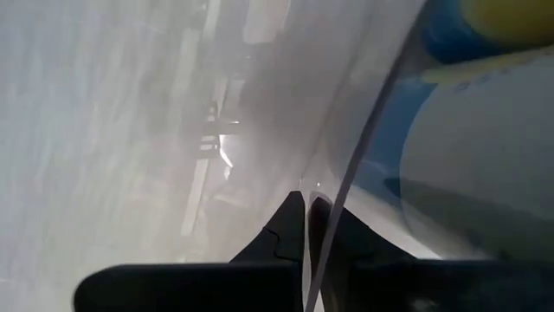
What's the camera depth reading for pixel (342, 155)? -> 157 mm
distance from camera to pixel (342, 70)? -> 143 mm
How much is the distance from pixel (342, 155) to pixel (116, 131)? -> 122 mm
